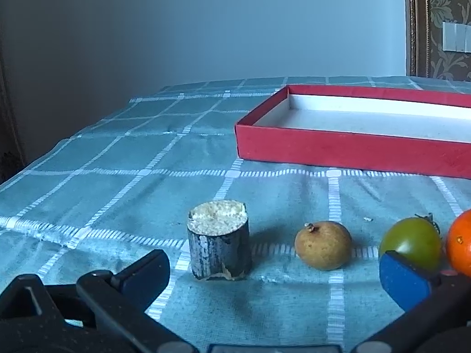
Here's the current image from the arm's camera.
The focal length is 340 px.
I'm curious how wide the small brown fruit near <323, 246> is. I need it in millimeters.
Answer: 31 millimeters
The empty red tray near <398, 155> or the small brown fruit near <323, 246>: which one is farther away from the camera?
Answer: the empty red tray
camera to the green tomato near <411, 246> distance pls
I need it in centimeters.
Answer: 15.2 centimeters
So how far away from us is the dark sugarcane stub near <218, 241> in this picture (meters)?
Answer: 0.166 meters
